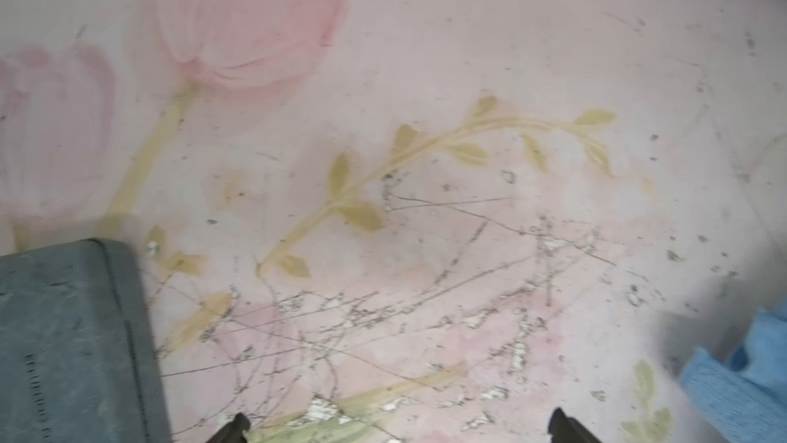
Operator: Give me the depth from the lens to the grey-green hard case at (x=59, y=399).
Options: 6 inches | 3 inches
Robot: 6 inches
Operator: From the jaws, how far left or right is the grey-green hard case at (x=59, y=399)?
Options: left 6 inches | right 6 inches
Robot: left 6 inches
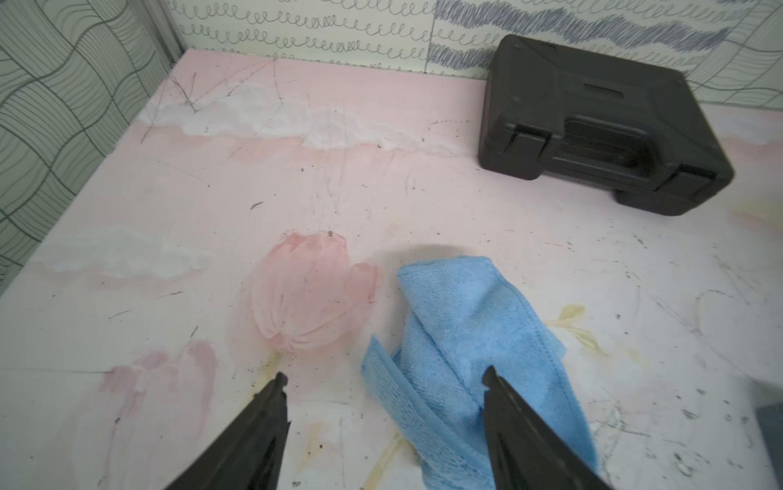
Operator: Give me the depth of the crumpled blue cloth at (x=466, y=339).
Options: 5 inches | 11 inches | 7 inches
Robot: 7 inches
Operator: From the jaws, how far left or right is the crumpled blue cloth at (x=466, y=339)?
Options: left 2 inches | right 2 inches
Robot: right 2 inches
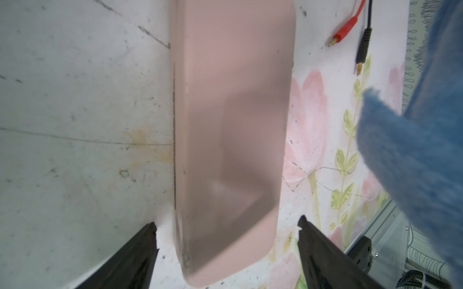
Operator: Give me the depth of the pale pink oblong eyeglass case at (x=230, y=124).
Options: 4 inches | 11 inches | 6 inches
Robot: 4 inches
